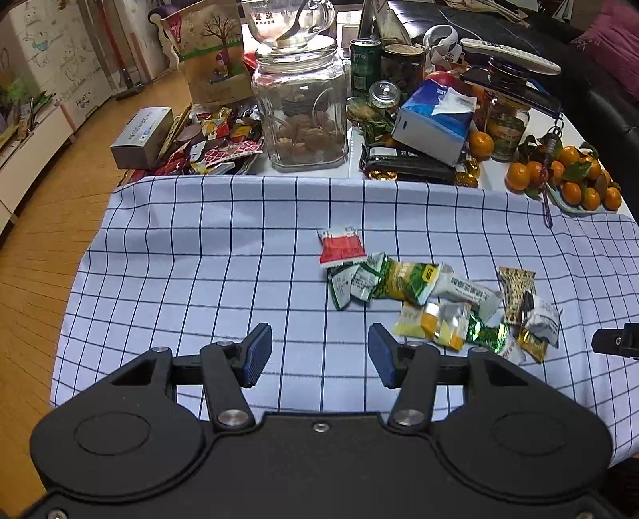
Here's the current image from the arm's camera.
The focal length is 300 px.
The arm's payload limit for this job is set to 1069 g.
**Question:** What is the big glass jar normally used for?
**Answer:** It is normally used for storing food or other small items.

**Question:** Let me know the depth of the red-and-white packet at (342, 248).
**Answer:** about 12.1 inches

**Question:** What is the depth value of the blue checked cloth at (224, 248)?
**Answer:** about 14.0 inches

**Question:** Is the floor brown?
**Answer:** Yes, it is.

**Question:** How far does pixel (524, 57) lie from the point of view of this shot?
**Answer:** about 12.2 inches

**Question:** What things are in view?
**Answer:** Glass jar, wrapped sweets, oranges, green can, boxes, checked cloth, black gripper

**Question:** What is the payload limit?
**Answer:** The payload limit is 1069 g.

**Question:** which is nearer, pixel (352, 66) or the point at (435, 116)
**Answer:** the point at (435, 116)

